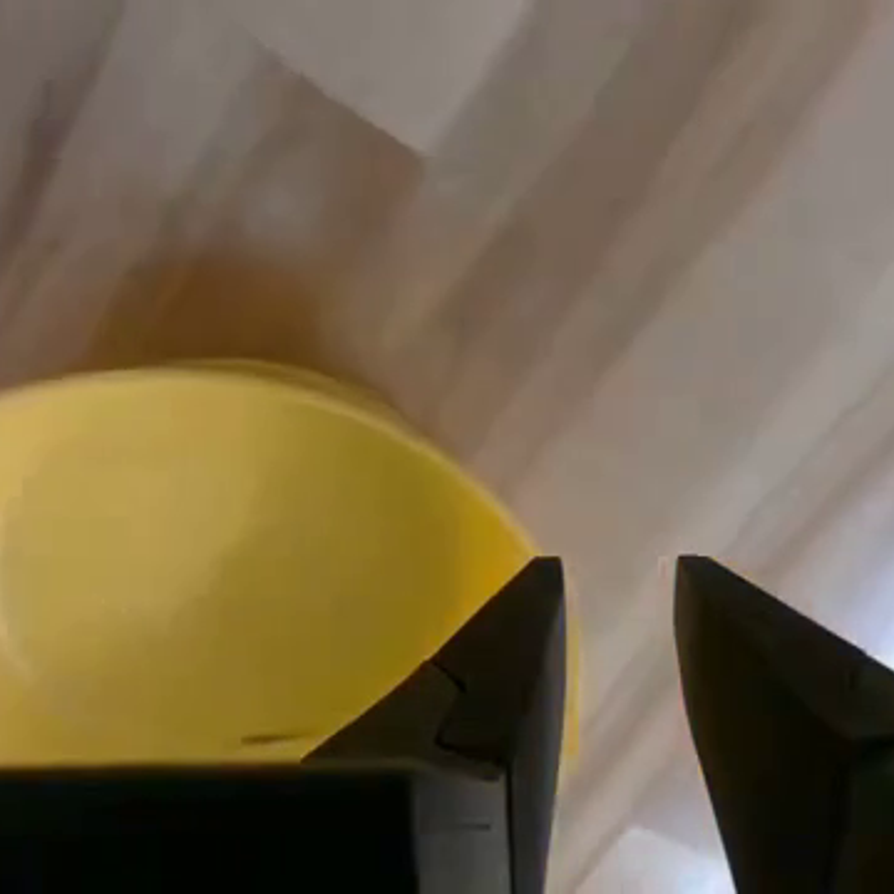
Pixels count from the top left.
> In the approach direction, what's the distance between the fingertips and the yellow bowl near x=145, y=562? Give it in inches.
2.2 inches
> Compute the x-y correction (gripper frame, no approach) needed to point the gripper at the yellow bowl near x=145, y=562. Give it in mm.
left by 95 millimetres, down by 26 millimetres
